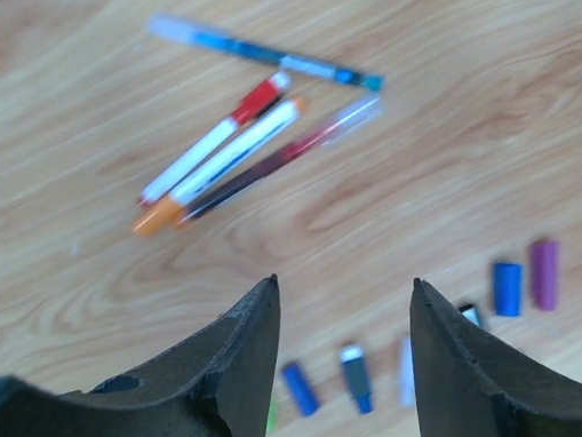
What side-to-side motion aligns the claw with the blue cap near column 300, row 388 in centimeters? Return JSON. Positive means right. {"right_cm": -2.8}
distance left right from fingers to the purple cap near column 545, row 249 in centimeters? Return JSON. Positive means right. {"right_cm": 11.7}
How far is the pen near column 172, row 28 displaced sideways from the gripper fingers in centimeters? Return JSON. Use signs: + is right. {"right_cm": -10.5}
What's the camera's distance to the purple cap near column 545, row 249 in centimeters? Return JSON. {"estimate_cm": 29.2}
